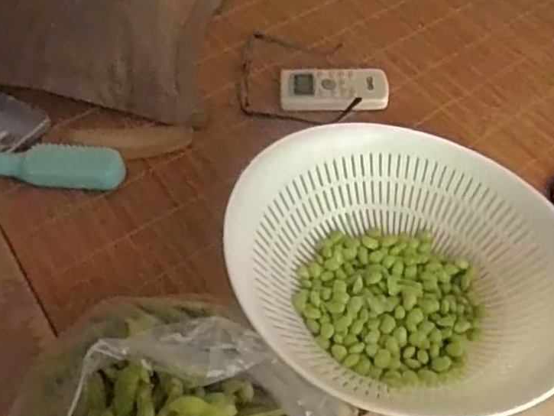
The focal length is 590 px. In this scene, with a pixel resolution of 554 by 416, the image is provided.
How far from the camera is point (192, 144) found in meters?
0.653

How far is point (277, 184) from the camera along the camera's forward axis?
518 millimetres

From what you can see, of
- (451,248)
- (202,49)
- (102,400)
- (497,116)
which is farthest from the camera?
(202,49)

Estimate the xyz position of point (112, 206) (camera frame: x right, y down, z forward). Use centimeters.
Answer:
(-16.3, -0.2, 61.0)

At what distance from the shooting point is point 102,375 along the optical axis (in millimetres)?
429

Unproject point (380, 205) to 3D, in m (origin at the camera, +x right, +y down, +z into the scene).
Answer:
(0.099, -0.002, 0.560)

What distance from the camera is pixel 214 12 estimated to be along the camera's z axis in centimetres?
80.5

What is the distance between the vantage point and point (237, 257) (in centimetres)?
46.3

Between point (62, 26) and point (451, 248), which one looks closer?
point (451, 248)

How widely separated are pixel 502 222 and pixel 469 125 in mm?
185

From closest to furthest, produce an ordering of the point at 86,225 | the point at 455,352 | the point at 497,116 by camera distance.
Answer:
the point at 455,352
the point at 86,225
the point at 497,116

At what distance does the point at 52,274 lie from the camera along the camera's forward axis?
1.860ft

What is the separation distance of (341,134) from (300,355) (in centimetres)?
20.2

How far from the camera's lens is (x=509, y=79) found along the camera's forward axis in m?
0.707

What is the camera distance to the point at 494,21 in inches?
30.71

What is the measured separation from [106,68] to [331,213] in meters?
0.322

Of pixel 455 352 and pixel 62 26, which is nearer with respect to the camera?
pixel 455 352

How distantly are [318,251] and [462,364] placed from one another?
0.522 feet

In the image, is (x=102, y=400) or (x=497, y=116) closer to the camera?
(x=102, y=400)

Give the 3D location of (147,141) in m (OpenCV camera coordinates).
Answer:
(-0.140, -0.072, 0.659)

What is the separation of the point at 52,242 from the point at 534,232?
441mm

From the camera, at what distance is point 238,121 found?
2.194 ft

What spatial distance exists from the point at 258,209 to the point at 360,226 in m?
0.114
